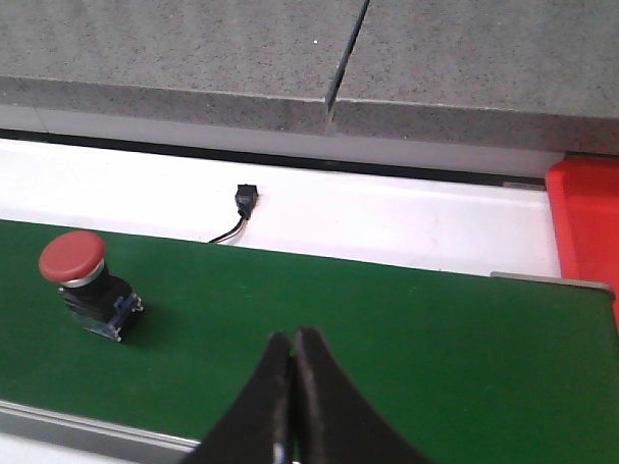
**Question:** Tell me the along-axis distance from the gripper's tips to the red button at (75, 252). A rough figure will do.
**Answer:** Estimated 7 in.

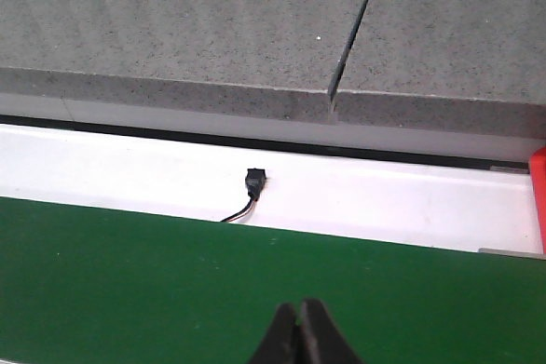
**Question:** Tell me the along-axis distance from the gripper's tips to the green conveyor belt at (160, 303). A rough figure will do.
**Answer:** Estimated 8 in.

